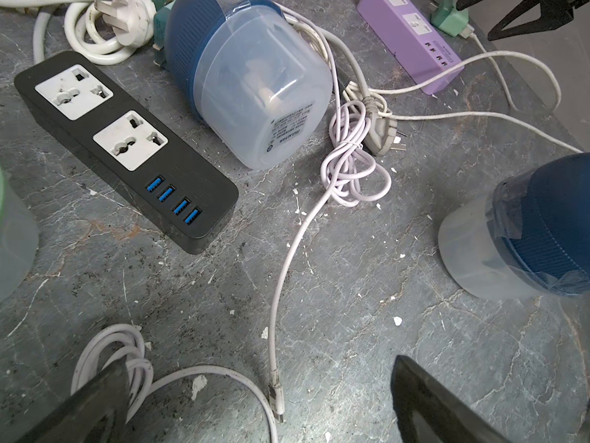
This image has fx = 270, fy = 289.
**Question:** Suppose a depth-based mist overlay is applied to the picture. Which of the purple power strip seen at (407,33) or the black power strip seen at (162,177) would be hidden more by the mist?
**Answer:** the purple power strip

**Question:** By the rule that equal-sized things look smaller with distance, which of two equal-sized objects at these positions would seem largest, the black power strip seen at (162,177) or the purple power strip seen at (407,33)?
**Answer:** the black power strip

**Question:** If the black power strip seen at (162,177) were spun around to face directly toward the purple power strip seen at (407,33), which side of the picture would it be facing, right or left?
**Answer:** right

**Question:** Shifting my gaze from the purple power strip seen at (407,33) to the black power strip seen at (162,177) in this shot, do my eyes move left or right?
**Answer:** left

